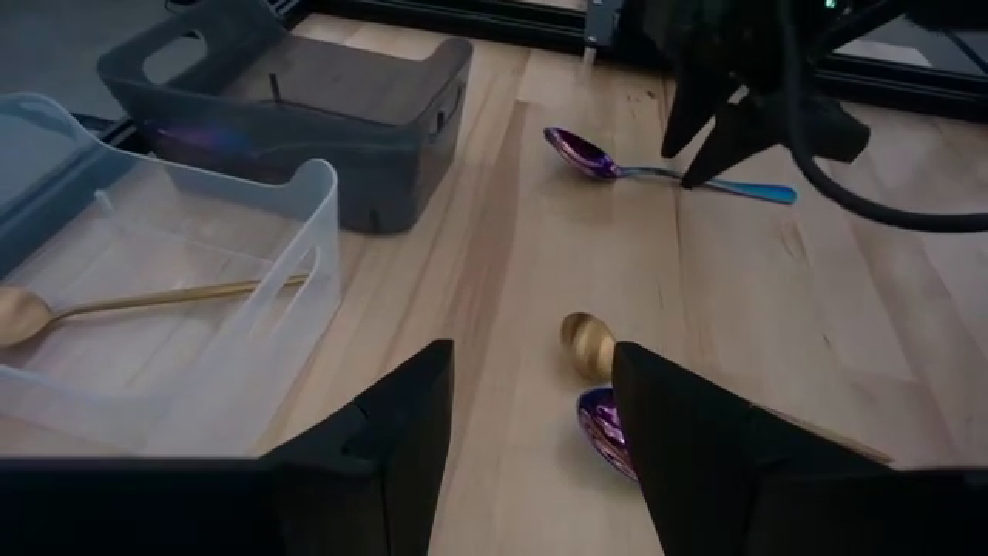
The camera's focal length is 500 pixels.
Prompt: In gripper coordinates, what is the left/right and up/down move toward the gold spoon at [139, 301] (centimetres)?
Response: Left 20.3 centimetres and down 4.5 centimetres.

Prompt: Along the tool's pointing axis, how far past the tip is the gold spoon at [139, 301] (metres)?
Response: Approximately 0.149 metres.

